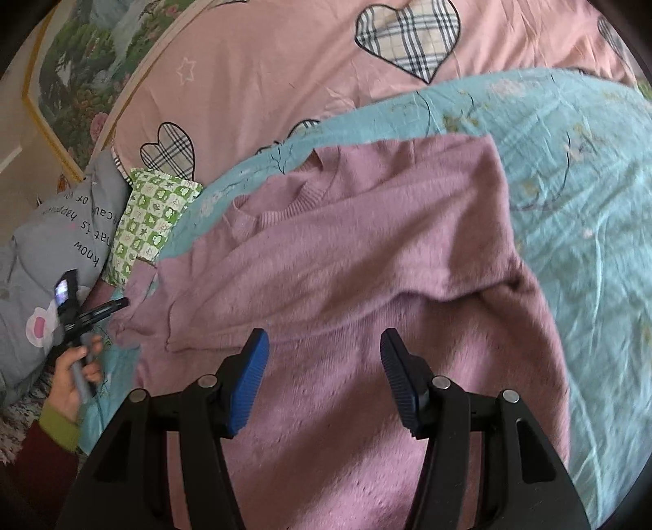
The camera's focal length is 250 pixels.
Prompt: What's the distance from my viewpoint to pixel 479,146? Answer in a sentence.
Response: Pixel 479,146 sits about 19.8 cm away.

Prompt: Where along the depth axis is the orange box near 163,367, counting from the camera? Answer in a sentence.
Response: I don't see an orange box.

